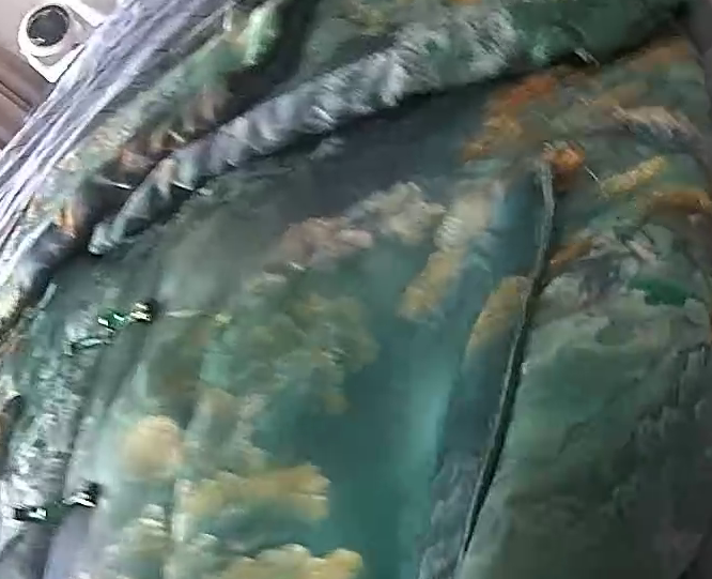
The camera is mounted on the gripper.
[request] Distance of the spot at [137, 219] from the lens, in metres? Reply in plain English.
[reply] In this image, the depth of the spot at [137, 219] is roughly 0.390 metres.
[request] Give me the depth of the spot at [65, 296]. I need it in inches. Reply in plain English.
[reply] Looking through the camera, the spot at [65, 296] is about 16.2 inches away.
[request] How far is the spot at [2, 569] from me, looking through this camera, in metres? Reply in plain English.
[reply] The estimated depth of the spot at [2, 569] from the camera is 0.278 metres.
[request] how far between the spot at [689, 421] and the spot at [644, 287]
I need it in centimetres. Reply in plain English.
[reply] The real-world distance between the spot at [689, 421] and the spot at [644, 287] is approximately 3.2 centimetres.
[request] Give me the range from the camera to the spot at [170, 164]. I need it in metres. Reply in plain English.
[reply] The spot at [170, 164] is at a depth of 0.371 metres.
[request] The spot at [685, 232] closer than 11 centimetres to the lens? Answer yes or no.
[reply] No
